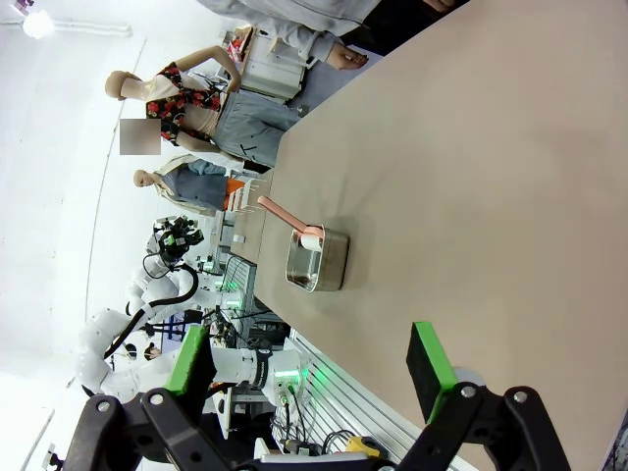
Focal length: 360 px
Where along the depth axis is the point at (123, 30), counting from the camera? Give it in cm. 357.9 centimeters
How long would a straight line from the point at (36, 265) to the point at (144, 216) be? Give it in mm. 1779 millimeters
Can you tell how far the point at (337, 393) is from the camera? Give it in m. 0.870 meters
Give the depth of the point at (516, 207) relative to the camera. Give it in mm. 324 millimeters
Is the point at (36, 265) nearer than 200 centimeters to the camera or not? no
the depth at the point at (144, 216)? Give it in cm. 436.0 centimeters
